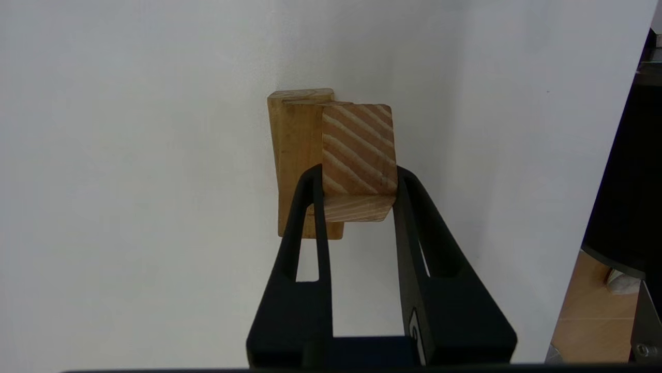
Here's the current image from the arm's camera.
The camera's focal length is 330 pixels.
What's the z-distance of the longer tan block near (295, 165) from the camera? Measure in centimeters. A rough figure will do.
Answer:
14 cm
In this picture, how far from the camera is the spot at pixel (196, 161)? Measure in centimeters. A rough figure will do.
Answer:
18 cm
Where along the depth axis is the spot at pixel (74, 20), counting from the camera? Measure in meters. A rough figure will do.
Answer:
0.15 m
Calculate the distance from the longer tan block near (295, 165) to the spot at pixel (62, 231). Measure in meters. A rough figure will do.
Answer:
0.15 m
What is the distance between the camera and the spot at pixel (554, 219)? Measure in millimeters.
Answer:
198 mm
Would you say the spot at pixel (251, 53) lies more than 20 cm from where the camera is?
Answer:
nope
